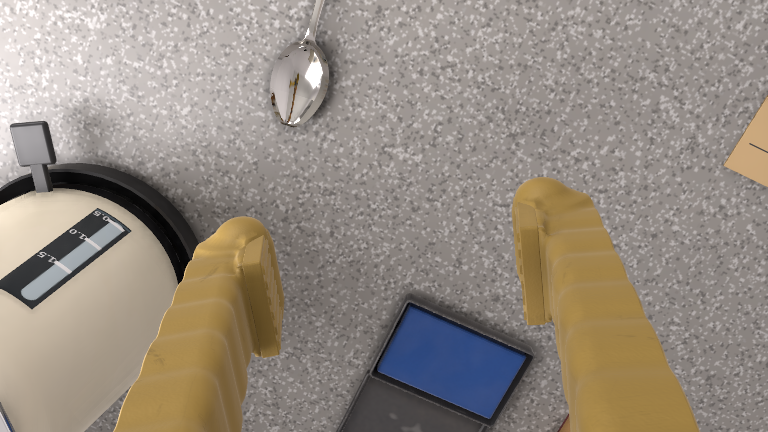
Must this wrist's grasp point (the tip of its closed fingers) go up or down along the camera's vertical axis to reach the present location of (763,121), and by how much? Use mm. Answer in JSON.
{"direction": "up", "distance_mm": 81}

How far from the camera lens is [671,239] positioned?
48.5 centimetres

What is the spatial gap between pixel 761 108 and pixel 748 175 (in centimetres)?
4.8

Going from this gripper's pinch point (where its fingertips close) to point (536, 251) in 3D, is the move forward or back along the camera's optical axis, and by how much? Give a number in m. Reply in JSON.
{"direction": "back", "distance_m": 0.040}

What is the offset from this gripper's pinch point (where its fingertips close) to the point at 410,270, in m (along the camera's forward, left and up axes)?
(0.265, -0.016, -0.028)

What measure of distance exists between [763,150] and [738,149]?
1.8 cm

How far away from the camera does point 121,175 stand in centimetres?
47.4

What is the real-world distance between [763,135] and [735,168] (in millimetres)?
29

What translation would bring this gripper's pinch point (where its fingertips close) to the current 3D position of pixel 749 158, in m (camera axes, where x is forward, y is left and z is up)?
(0.231, -0.258, 0.055)

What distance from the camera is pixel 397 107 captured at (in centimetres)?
46.4

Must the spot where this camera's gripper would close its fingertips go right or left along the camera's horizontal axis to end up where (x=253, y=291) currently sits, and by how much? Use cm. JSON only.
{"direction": "left", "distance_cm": 4.4}

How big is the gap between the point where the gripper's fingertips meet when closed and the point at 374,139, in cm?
24.8

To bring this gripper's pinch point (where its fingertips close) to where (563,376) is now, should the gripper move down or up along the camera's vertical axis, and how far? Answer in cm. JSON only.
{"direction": "down", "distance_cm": 2.3}

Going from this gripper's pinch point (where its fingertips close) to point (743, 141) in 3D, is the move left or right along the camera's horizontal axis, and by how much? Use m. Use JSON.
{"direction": "right", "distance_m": 0.252}

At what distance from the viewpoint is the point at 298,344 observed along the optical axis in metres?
0.519

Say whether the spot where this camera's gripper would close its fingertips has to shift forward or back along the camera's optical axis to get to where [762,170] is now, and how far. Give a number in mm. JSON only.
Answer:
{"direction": "forward", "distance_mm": 233}

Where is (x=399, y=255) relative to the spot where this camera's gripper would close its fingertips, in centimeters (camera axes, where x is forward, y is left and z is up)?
(26.2, -0.8, -1.6)

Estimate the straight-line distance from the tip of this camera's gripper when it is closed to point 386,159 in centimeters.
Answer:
24.8

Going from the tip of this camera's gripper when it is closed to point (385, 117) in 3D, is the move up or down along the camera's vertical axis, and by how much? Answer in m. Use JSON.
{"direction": "up", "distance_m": 0.085}

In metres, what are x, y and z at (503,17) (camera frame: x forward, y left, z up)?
(0.444, -0.082, 0.136)
